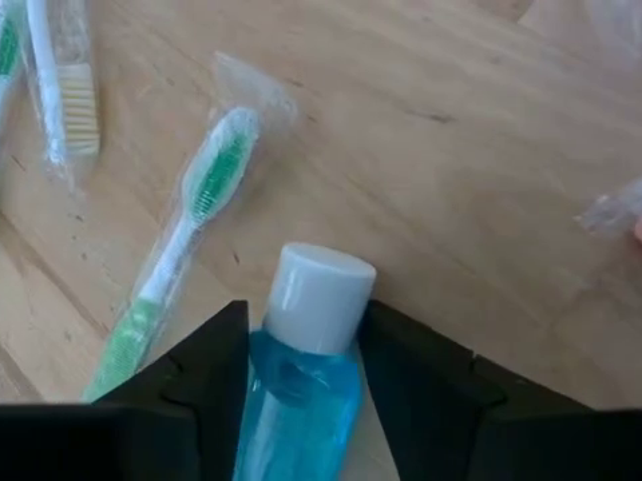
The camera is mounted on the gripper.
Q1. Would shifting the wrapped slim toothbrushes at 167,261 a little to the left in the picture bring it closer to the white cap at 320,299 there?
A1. no

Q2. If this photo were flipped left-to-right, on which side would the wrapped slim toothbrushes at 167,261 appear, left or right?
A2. right

